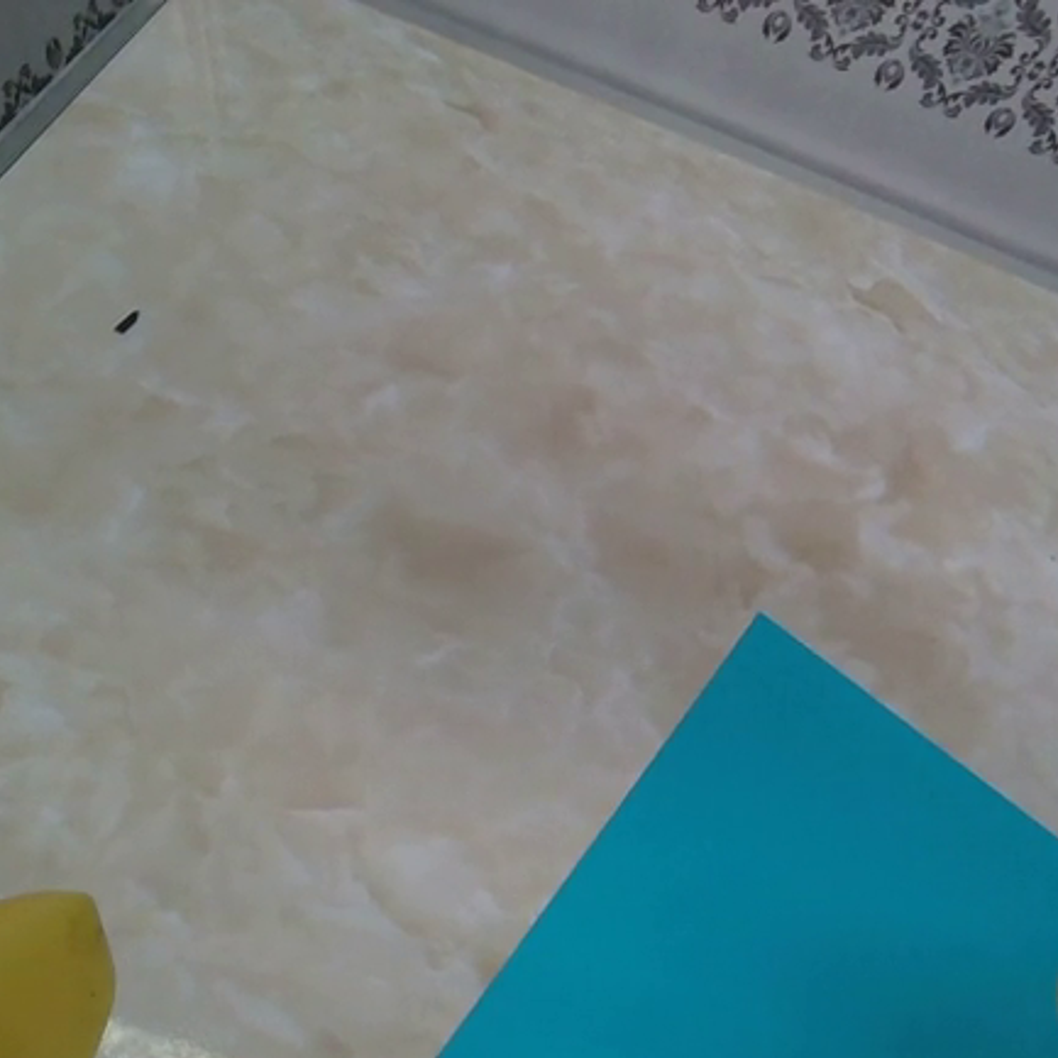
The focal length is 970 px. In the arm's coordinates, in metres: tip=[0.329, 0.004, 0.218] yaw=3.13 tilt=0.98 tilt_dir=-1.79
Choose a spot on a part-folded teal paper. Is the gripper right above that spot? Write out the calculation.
Part-folded teal paper: pixel (795, 963)
Where the gripper would land: (376, 1048)
Gap right in the picture ≈ 0.128 m
Gap up in the picture ≈ 0.026 m
Picture right, in the arm's axes = (cos(yaw), sin(yaw)) = (cos(3.13), sin(3.13)) = (-1.000, 0.012)
Picture up, in the arm's axes = (-sin(yaw), cos(yaw)) = (-0.012, -1.000)
Move = gap right × picture right + gap up × picture up = 0.128 × (-1.000, 0.012) + 0.026 × (-0.012, -1.000) = (-0.128, -0.024) m
Goal = tip + move = (0.329, 0.004) + (-0.128, -0.024) = (0.201, -0.020) m
Distance to move = √((-0.128)² + (-0.024)²) = 0.130 m
Lined up (within 0.02 m)? 0.130 ≥ 0.02, so no
